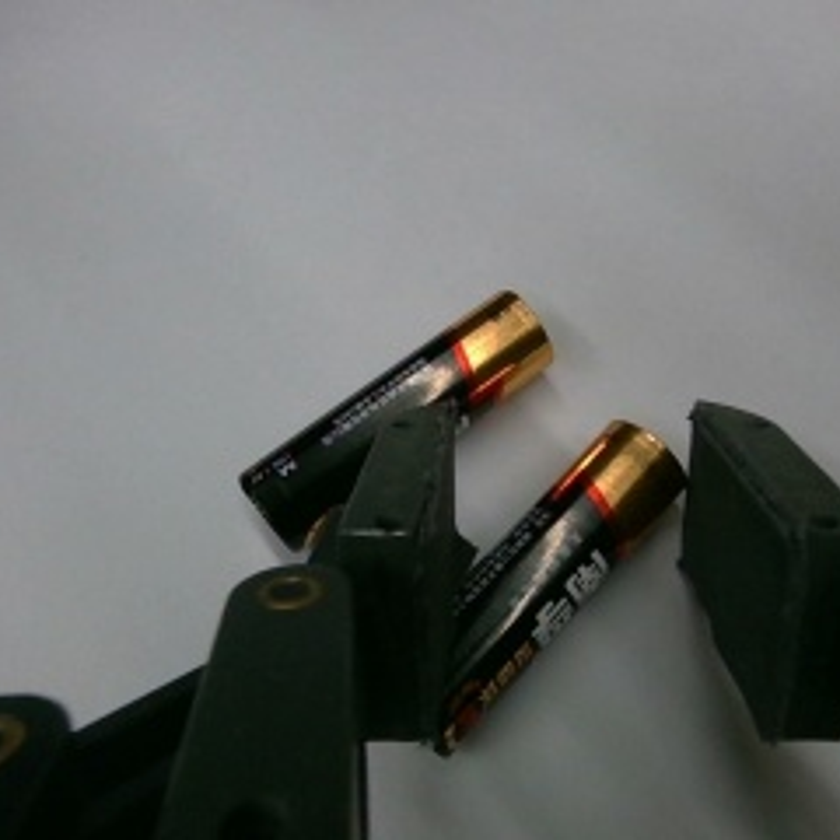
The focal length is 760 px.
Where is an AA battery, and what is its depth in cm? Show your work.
Pixel: (488, 355)
Edge pixels: (262, 516), (535, 319)
Span in pixels = √((535 - 262)² + (516 - 319)²) = 337 px
Real span ≈ 4.8 cm
Distance = focal length · real span / span in pixels = 760 · 4.8 / 337 = 10.8 cm
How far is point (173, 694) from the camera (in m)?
0.063
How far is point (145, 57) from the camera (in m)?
0.168
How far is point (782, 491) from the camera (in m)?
0.073
